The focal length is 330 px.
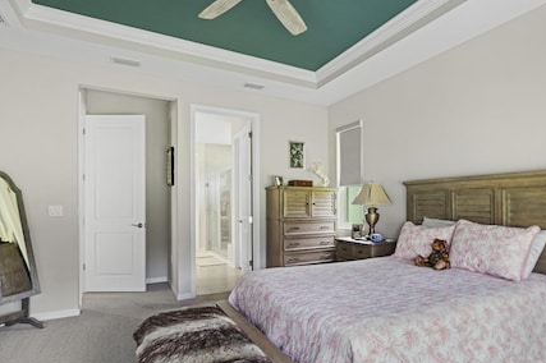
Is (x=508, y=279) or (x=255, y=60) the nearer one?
(x=508, y=279)

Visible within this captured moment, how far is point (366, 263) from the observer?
2846mm

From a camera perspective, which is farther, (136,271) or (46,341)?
(136,271)

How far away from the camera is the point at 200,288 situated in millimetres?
5115

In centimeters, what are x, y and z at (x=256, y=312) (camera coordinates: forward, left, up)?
(219, 9, -87)

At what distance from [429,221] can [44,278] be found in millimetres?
4237

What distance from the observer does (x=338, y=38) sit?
380cm

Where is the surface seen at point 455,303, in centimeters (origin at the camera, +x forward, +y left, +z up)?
(162, -99, -66)

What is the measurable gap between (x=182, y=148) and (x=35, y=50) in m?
1.70

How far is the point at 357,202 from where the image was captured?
4.08 meters

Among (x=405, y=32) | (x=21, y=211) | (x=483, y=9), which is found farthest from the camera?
(x=21, y=211)

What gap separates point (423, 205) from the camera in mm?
3500

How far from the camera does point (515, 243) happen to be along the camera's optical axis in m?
2.16

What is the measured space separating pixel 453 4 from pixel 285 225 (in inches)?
121

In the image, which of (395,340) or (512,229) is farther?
(512,229)

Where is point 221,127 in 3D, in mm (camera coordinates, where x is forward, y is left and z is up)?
(7363, 981, 1099)

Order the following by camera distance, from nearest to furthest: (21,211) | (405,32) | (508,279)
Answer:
(508,279), (405,32), (21,211)

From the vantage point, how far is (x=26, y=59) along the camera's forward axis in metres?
4.15

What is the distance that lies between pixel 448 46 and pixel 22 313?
515 cm

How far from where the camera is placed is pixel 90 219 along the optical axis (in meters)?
5.24

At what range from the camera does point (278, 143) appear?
5.22m

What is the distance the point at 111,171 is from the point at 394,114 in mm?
4062

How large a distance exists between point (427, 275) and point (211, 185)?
725 cm
